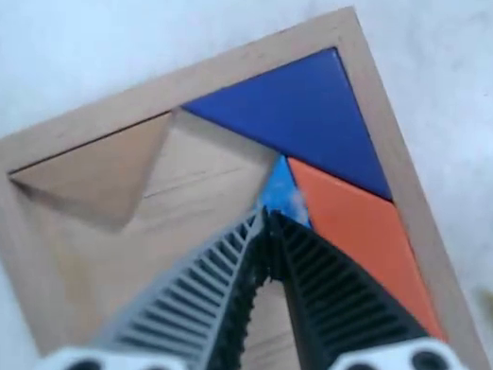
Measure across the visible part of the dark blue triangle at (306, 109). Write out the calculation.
Actual size: about 3.4 cm
Opposite edges: (286, 154), (333, 49)
Size in pixels = sqrt((333 - 286)^2 + (154 - 49)^2) = 115 px
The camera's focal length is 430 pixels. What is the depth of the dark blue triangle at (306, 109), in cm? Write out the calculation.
Depth = focal length * actual size / size in pixels = 430 * 3.4 / 115 = 12.7 cm
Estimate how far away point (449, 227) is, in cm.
13.7
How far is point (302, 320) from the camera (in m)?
0.089
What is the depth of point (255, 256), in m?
0.110
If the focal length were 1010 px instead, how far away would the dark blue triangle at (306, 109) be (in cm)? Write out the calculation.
Depth = focal length * actual size / size in pixels = 1010 * 3.4 / 115 = 29.9 cm
